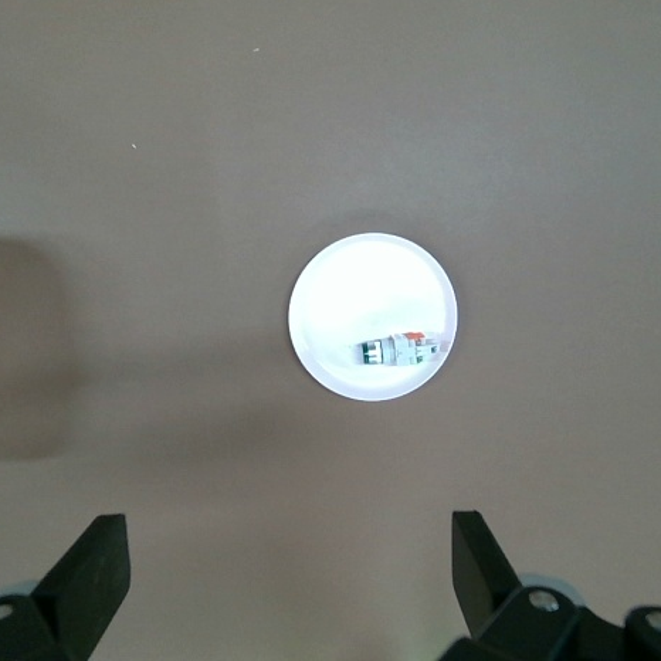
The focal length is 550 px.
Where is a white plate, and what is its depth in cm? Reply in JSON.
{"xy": [372, 285], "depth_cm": 61.1}
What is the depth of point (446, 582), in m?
0.657
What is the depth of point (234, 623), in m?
0.662
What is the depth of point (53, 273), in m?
0.611
